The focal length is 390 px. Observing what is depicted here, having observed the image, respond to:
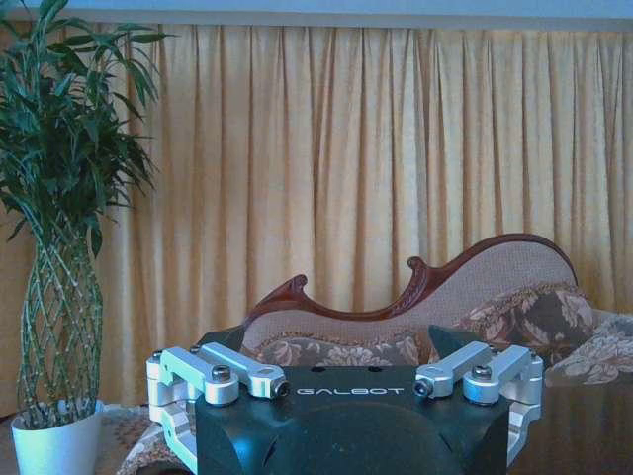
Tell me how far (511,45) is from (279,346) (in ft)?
7.711

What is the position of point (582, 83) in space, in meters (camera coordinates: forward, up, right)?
(2.488, 1.023, 1.702)

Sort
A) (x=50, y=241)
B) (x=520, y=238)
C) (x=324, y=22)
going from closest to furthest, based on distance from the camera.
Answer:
(x=50, y=241) → (x=520, y=238) → (x=324, y=22)

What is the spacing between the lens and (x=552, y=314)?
1.605 meters

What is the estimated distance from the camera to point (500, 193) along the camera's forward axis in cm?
246.5

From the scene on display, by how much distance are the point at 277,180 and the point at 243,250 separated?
0.471m

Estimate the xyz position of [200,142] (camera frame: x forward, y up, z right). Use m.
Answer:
(2.329, 0.602, -0.703)

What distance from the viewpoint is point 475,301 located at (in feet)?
5.897

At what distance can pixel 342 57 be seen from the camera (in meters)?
2.378

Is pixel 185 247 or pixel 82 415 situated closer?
pixel 82 415

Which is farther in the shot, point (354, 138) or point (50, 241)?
point (354, 138)

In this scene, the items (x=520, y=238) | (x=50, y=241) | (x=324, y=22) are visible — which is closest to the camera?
(x=50, y=241)

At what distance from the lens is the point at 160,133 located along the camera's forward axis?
2311 mm

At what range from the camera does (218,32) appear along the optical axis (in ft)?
7.630

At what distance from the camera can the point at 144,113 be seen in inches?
90.32

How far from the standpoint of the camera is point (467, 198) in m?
2.450

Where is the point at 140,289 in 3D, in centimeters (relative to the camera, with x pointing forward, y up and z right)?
(232.3, -28.1, -105.7)

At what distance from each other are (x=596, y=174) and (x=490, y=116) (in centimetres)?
78.4

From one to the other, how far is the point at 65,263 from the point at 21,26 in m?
1.460

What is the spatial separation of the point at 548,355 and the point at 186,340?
1.878 metres

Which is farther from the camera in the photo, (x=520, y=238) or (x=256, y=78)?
(x=256, y=78)

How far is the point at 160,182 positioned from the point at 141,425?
1.392m

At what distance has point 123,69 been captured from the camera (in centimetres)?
228.5
